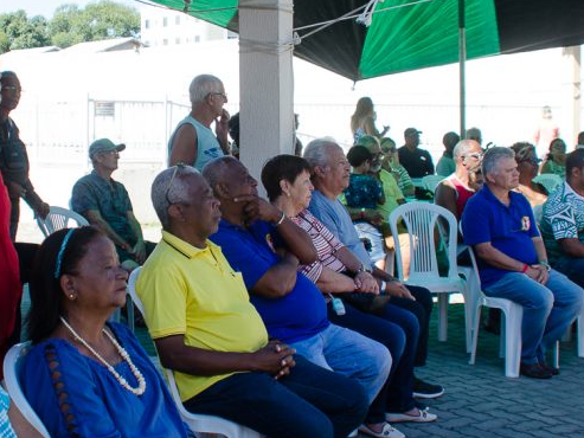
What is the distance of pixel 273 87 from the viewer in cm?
510

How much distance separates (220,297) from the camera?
3.84m

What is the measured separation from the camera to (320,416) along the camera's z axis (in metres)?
3.77

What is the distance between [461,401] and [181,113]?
11.7 metres

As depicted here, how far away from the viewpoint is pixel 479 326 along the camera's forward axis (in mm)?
7174

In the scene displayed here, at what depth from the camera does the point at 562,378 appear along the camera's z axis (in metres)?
6.60

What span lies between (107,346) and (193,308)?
847 millimetres

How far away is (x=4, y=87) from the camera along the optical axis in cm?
559

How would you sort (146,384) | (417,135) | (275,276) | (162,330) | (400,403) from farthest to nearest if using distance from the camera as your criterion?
(417,135) > (400,403) > (275,276) > (162,330) > (146,384)

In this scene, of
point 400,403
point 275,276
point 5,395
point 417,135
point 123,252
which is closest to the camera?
point 5,395

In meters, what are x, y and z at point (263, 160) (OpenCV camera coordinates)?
(-0.15, -0.30, 5.23)

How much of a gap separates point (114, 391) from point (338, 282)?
93.2 inches

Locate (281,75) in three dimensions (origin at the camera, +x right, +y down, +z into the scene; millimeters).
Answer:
(-57, -726, 5096)

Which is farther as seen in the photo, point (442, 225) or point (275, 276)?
point (442, 225)

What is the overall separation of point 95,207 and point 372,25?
6444 millimetres

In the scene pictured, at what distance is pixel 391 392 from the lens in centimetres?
540

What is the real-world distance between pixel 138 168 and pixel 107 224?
29.2 ft

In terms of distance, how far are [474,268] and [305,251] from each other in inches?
94.1

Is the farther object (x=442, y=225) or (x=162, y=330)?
(x=442, y=225)

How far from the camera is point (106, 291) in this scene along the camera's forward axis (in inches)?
113

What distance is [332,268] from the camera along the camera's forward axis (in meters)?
5.24

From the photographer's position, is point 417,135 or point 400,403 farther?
point 417,135

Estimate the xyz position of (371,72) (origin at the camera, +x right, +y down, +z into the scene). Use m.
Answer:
(1.05, -1.97, 13.74)
